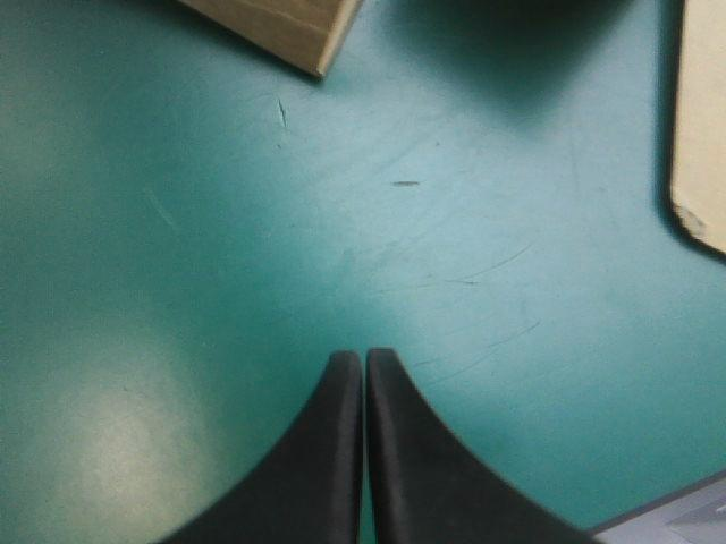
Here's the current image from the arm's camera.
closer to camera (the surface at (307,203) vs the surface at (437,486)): the surface at (437,486)
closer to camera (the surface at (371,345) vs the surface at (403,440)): the surface at (403,440)
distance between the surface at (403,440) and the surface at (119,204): 14.0 centimeters
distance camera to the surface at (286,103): 19.0 centimeters
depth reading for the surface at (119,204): 18.5 centimeters
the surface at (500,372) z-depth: 17.4 centimeters
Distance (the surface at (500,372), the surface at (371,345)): 4.1 centimeters
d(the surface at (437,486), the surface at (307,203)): 12.6 centimeters
